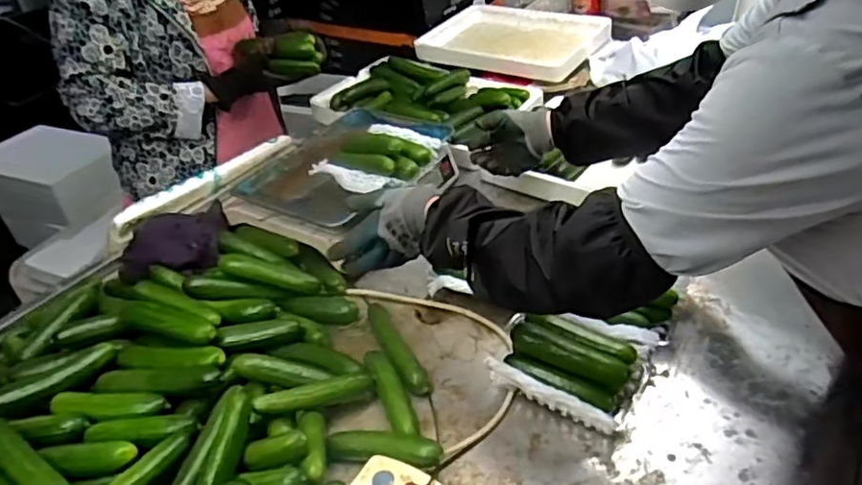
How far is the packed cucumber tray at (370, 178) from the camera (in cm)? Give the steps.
Edges: (308, 171), (443, 143)
Physical span ~ 21.4 cm
Span in pixels = sqrt((443 - 308)**2 + (171 - 143)**2) = 138 px
Focal length ~ 620 px
Depth = focal length * physical span / span in pixels = 620 * 21.4 / 138 = 96.1 cm
